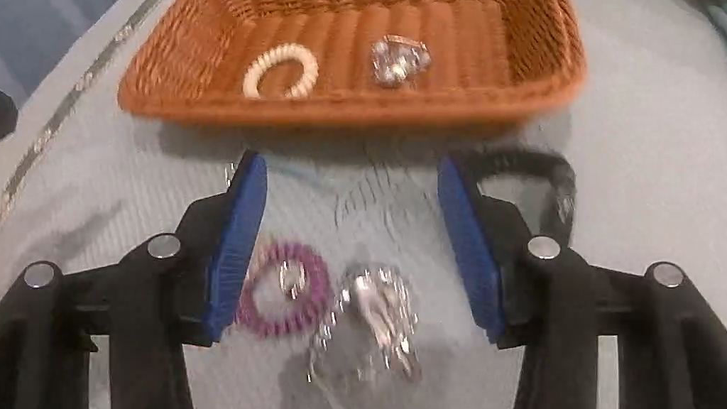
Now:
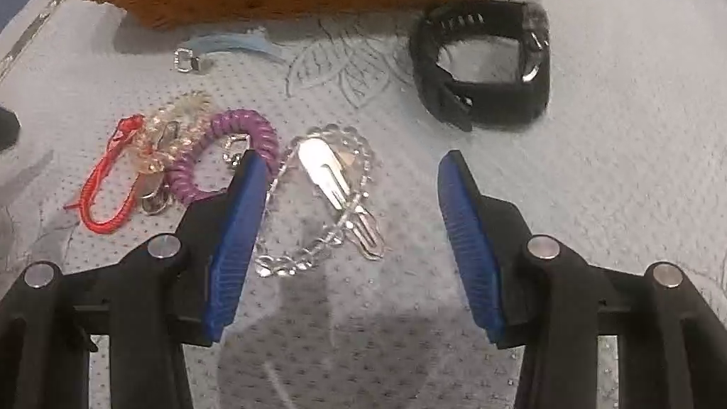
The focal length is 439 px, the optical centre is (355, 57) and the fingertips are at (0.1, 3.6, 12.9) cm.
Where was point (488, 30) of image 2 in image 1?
[521, 170]
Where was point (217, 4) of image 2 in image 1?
[265, 128]
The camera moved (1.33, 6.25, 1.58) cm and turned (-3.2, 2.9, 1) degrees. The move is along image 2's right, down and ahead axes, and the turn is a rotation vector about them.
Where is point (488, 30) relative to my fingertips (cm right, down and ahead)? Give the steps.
Match in image 1: (521, 170)
Lens distortion: too large to triangulate
Estimated depth ≈ 21.5 cm
Right of the camera ≈ 6.8 cm
Down from the camera ≈ -1.4 cm
From the fingertips = (right, down, depth) − fingertips = (6.8, -1.4, 21.5) − (0.1, 3.6, 12.9) = (6.7, -5.0, 8.6) cm
If I closed now, would that point be between the fingertips? no
